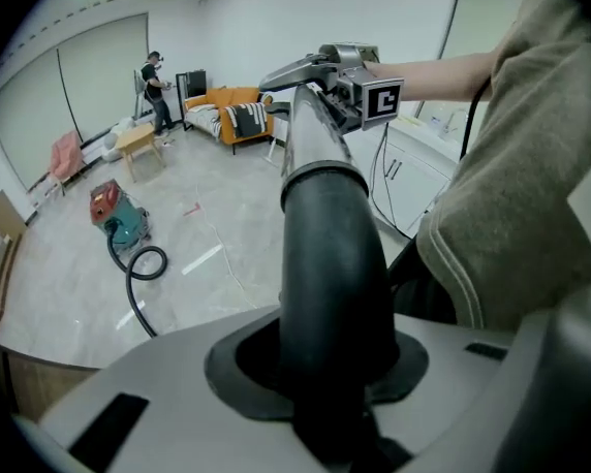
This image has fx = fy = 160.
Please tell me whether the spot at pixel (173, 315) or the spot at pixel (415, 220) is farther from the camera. spot at pixel (415, 220)
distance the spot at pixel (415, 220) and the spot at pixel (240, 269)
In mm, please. 1126
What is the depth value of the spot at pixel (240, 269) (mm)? 913
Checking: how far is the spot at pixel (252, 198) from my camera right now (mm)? 1280
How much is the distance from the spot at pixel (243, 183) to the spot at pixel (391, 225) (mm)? 1305
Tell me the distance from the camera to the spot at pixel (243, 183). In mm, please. 1396
